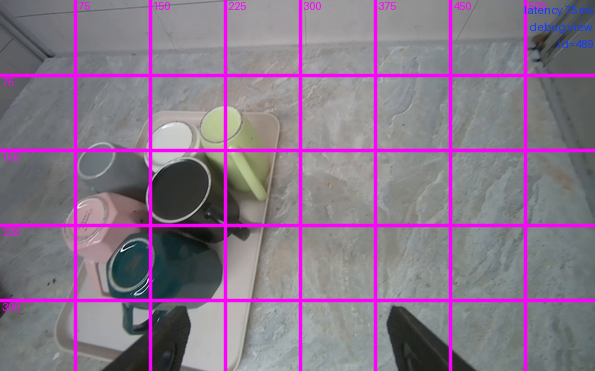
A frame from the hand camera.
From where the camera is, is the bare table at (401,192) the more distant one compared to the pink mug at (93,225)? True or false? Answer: True.
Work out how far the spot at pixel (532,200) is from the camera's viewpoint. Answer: About 285 millimeters from the camera.
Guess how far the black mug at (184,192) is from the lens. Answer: Close to 242 millimeters.
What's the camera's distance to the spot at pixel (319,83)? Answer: I'd estimate 410 millimeters.
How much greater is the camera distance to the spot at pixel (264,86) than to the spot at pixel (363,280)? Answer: Around 151 millimeters, I think.
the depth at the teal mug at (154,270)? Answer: Around 195 millimeters.
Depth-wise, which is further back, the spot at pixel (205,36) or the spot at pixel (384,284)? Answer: Farther: the spot at pixel (205,36)
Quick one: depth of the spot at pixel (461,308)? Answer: I'd say 251 millimeters.
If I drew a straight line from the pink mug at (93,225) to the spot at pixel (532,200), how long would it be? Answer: Roughly 549 millimeters in a straight line.
